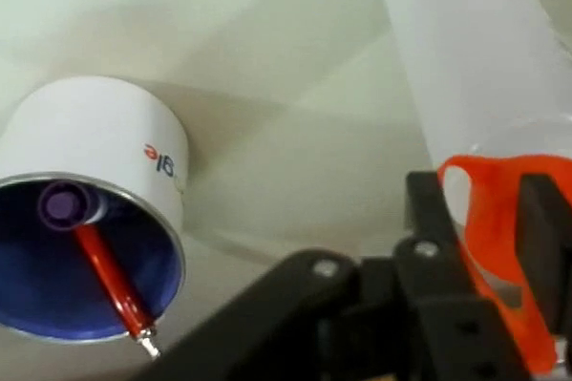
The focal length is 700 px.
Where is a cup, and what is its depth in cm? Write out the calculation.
Position in the image: (93, 139)
Edges: (17, 329), (159, 100)
Apparent size = sqrt((159 - 17)^2 + (329 - 100)^2) = 269 px
Actual size: about 11.7 cm
Distance from the camera = focal length * actual size / apparent size = 700 * 11.7 / 269 = 30.4 cm
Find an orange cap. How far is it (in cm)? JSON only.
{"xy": [496, 173], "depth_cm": 17.4}
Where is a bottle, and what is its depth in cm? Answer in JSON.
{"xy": [509, 109], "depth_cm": 17.8}
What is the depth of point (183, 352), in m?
0.099
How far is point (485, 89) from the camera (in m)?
0.187
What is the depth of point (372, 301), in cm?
12.1
